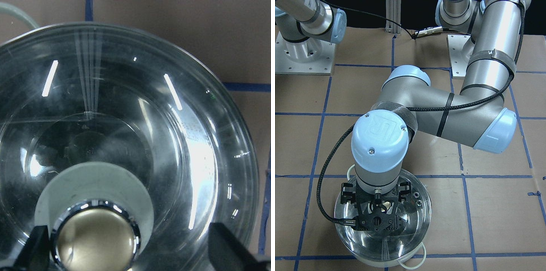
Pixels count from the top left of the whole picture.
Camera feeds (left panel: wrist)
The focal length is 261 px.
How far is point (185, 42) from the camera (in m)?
0.304
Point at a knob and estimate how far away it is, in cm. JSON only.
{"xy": [96, 240], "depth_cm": 12.7}
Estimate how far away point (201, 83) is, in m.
0.184
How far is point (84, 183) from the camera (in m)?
0.143
